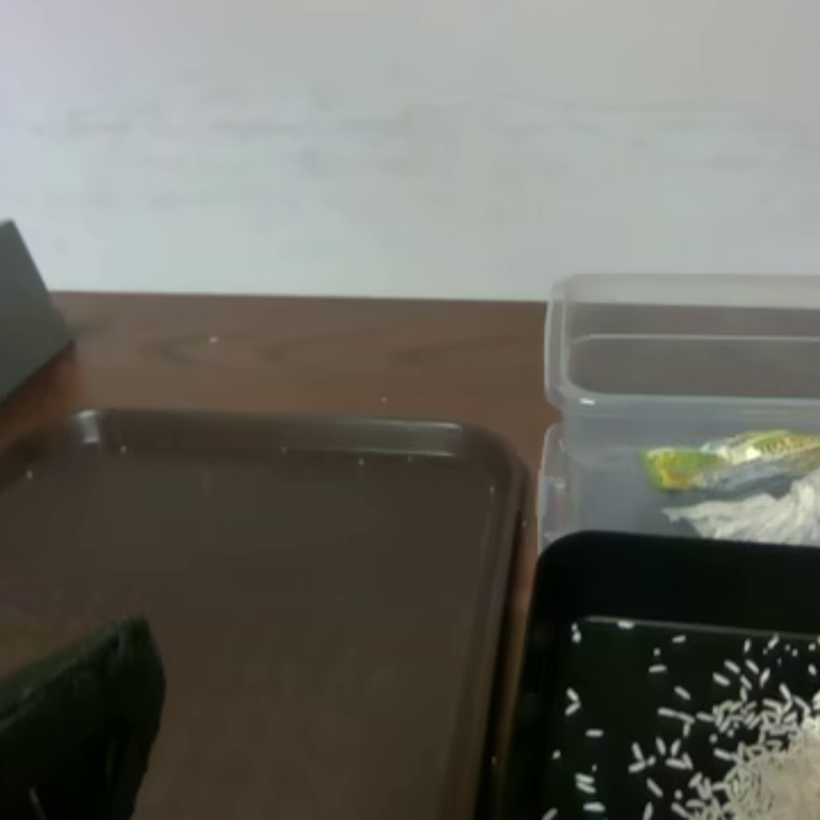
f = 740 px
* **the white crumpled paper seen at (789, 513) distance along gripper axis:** 21 cm.
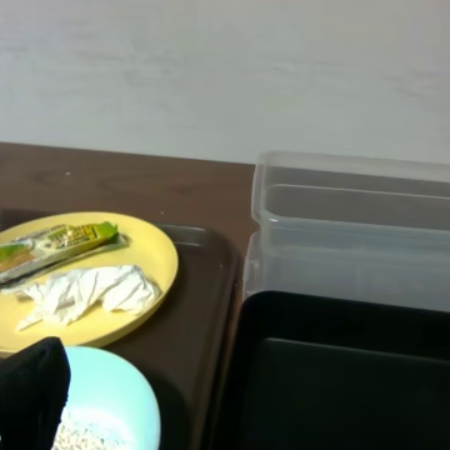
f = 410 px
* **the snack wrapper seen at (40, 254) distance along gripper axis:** 25 cm.
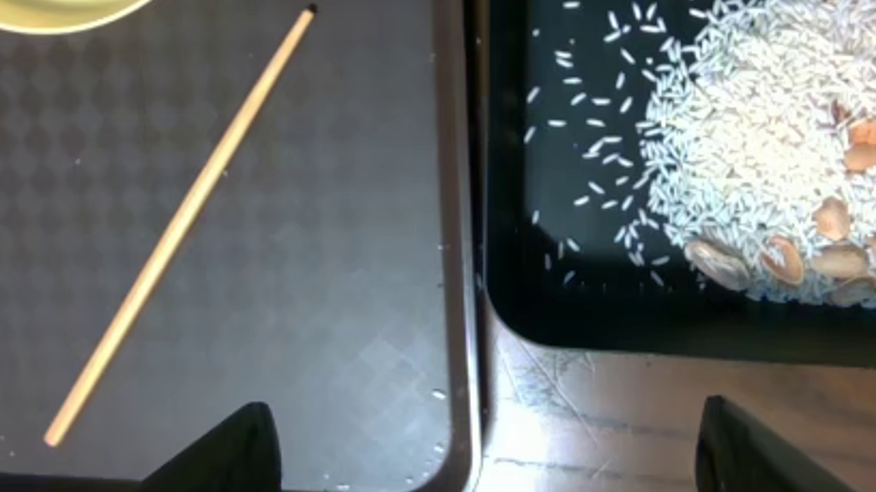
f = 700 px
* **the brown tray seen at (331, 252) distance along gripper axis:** 19 cm.
